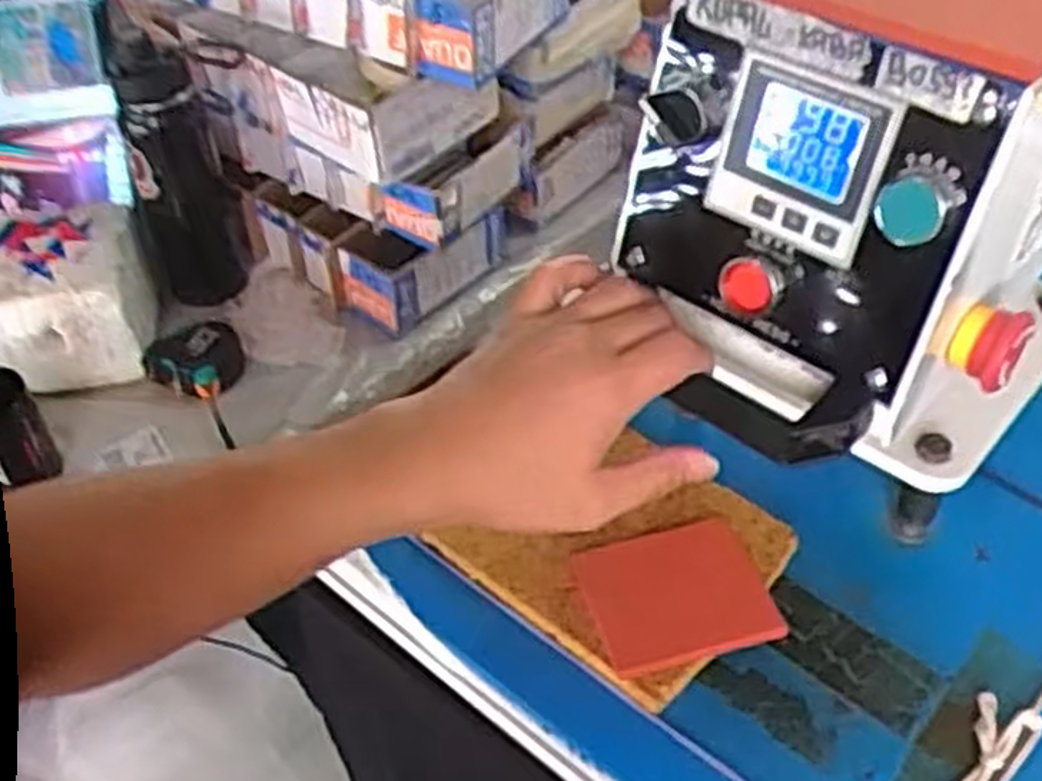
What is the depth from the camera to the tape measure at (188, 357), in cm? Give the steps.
Opposite edges: (143, 359), (246, 359)
Actual span across the line of sight ≈ 9.8 cm
Span in pixels = 246 − 143 = 103 px
Focal length ≈ 1100 px
Distance = focal length × actual span / span in pixels = 1100 × 9.8 / 103 = 104.7 cm
